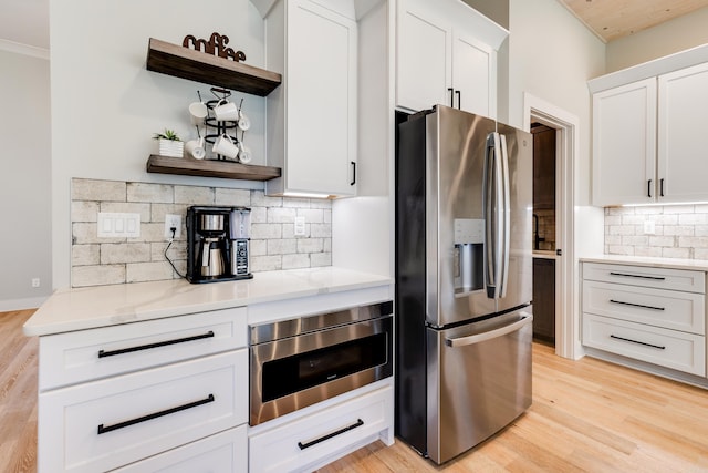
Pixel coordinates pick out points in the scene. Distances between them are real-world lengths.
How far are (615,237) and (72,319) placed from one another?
164 inches

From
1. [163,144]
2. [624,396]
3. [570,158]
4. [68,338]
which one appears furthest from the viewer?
[570,158]

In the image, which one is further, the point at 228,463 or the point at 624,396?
the point at 624,396

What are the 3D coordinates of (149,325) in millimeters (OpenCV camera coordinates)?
(-684, 296, 1131)

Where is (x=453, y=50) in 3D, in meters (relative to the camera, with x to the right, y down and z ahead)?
(0.62, -1.17, 2.12)

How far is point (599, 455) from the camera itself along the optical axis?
5.75 ft

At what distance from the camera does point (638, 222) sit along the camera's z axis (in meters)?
3.21

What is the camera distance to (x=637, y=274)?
8.98 feet

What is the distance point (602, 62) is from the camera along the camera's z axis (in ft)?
11.3

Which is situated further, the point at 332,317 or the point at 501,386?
the point at 501,386

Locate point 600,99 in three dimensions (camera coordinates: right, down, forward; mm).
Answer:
(2334, -1301, 3201)

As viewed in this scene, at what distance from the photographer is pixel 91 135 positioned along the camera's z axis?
156cm

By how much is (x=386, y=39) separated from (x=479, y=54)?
855 mm

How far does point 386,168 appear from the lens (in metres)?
1.80

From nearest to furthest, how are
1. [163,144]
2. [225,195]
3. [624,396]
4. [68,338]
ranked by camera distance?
[68,338] → [163,144] → [225,195] → [624,396]

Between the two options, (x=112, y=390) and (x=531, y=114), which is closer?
(x=112, y=390)

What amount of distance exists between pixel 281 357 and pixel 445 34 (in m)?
2.05

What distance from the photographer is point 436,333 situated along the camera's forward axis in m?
1.64

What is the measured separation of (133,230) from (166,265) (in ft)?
0.73

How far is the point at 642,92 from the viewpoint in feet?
9.67

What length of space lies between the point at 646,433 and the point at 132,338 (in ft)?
8.78

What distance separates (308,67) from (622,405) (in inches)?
114

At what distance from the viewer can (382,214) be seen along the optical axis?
6.02 ft
